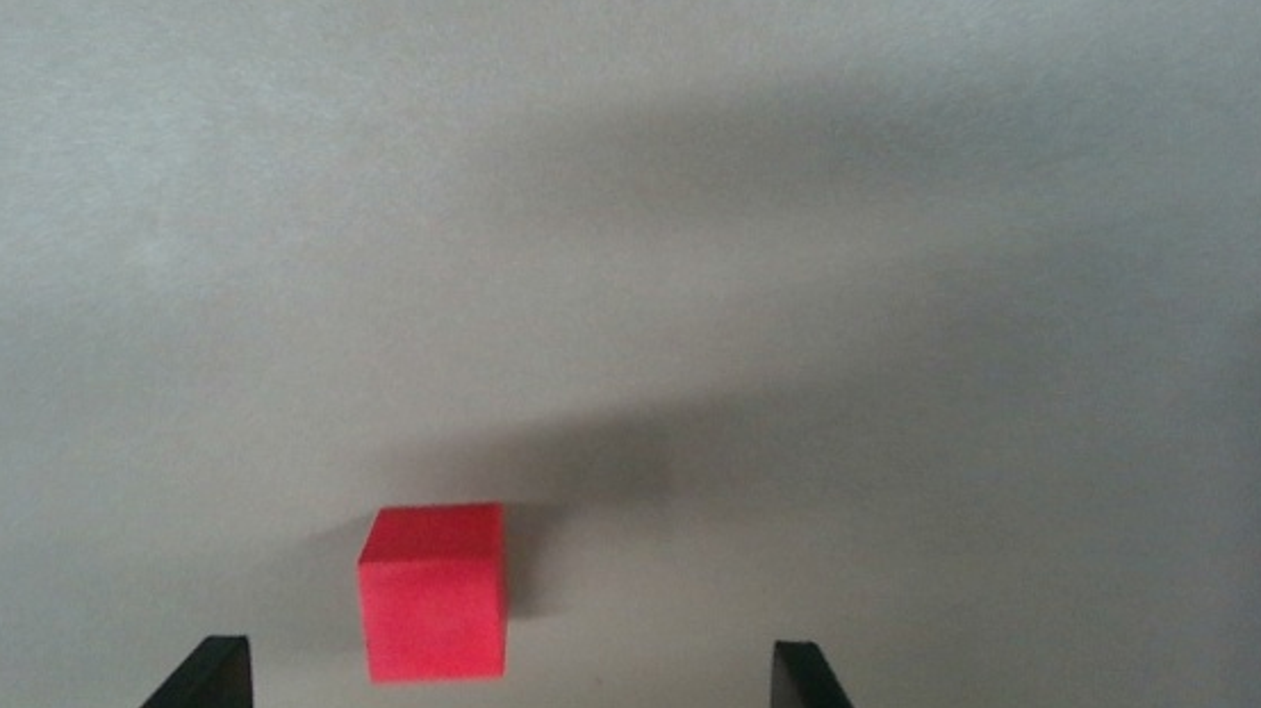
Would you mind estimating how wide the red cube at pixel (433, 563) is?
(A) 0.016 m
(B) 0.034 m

B

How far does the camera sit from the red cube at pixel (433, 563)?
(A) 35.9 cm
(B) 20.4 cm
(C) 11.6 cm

B

